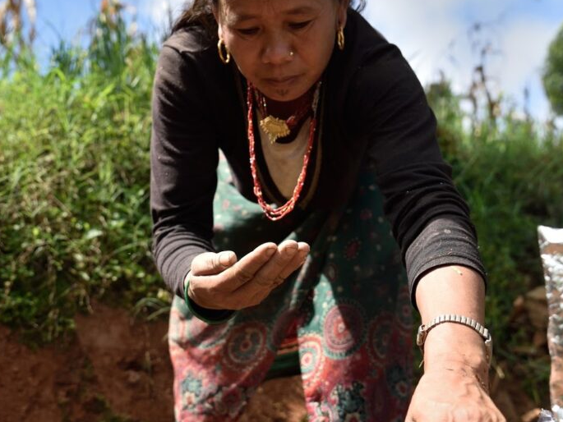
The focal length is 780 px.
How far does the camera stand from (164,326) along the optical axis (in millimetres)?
2977

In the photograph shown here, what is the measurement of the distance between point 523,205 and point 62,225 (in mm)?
2376

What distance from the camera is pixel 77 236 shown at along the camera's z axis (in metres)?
2.94

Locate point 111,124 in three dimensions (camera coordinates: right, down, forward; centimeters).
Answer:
(-71, -36, 327)

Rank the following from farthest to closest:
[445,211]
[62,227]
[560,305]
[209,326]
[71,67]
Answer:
[71,67] → [62,227] → [209,326] → [445,211] → [560,305]

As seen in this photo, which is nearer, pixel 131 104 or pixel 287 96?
pixel 287 96

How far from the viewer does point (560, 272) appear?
1.15 meters

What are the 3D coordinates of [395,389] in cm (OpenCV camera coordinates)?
(33, 52, 225)

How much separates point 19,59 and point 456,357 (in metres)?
3.00

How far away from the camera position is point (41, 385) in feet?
9.29

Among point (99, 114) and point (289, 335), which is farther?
point (99, 114)

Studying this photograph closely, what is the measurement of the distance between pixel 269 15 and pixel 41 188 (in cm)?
154

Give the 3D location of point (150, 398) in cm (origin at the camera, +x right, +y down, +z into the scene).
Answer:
(-49, 71, 292)

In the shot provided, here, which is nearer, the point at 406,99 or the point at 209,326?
the point at 406,99

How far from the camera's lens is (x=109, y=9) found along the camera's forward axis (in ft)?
13.7

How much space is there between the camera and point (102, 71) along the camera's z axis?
3.66m

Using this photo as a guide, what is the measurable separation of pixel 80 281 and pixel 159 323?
0.34m

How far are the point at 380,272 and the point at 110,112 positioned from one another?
1656 millimetres

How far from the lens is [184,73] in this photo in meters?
1.98

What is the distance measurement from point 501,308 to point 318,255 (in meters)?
1.44

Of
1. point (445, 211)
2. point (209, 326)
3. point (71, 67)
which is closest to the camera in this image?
point (445, 211)

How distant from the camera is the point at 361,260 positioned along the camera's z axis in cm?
223

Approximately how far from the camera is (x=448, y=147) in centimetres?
379
